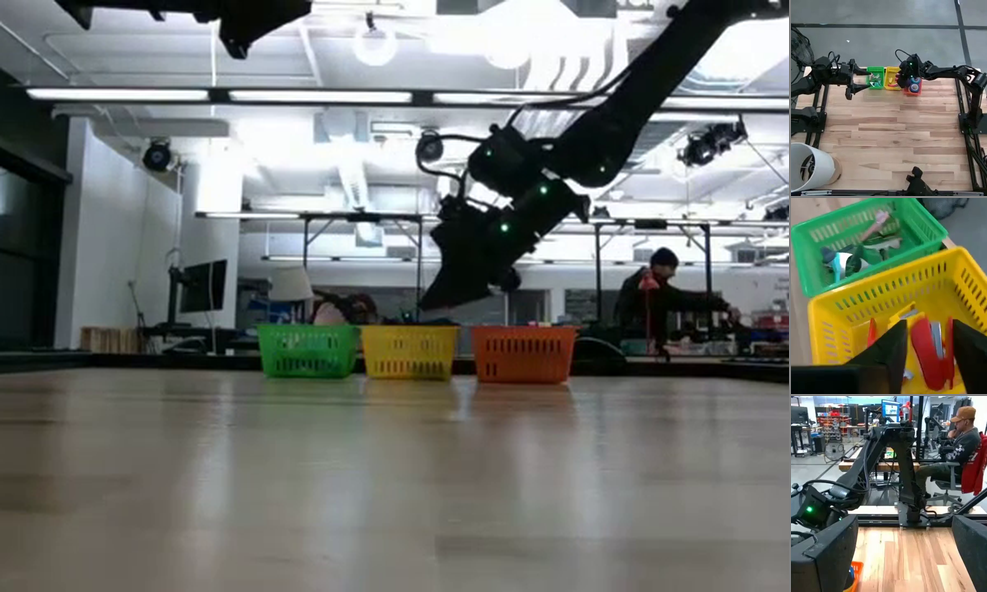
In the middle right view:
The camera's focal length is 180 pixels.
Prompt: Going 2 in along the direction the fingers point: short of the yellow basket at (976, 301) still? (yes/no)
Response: Yes.

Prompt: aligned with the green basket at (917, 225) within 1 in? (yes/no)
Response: No.

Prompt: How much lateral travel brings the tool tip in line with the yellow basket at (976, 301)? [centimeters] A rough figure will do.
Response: Probably 5 cm to the right.

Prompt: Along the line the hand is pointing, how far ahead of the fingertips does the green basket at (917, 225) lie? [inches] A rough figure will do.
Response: Close to 6 in.

